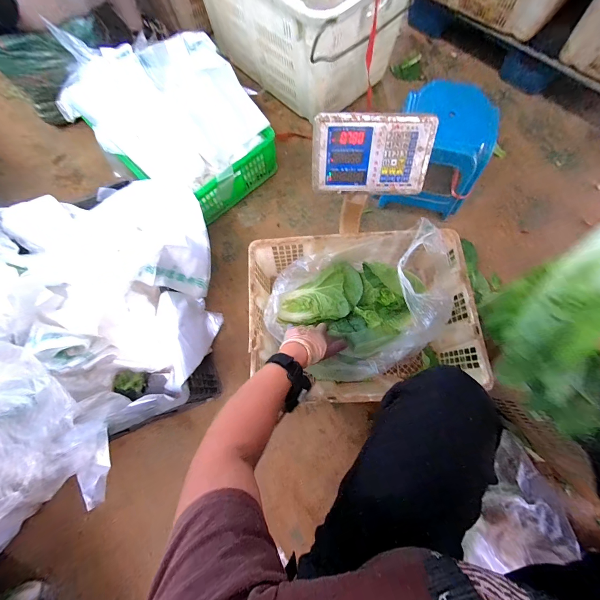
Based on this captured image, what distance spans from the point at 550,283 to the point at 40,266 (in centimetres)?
86.7

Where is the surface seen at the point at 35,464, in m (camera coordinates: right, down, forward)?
(-0.424, 0.264, 0.445)

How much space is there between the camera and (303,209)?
94.7 centimetres

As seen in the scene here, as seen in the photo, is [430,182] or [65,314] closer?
[65,314]

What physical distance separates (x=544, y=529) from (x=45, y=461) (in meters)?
0.963

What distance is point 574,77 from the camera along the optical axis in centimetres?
93.7

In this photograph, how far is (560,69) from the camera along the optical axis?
94.5cm

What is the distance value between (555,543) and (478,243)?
2.487 ft

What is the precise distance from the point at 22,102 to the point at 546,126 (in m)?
2.028

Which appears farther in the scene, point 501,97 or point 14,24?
point 501,97

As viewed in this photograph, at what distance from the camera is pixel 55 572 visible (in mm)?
667

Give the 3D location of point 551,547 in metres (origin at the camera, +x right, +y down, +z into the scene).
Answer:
(0.505, 0.498, 0.557)

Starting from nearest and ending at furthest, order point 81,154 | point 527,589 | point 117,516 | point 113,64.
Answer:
1. point 527,589
2. point 117,516
3. point 113,64
4. point 81,154

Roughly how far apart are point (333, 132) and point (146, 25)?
1.060 meters

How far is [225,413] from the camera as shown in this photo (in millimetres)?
369

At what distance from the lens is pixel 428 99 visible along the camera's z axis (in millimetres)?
747

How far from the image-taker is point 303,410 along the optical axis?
0.758 m

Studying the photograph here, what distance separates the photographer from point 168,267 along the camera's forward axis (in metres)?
0.655

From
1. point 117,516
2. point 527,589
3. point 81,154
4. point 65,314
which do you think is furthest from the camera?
point 81,154

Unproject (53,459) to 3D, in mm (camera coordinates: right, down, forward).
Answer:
(-424, 274, 475)

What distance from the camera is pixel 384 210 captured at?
37.24 inches

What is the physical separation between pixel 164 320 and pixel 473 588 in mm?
649

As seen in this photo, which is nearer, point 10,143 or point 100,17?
point 100,17
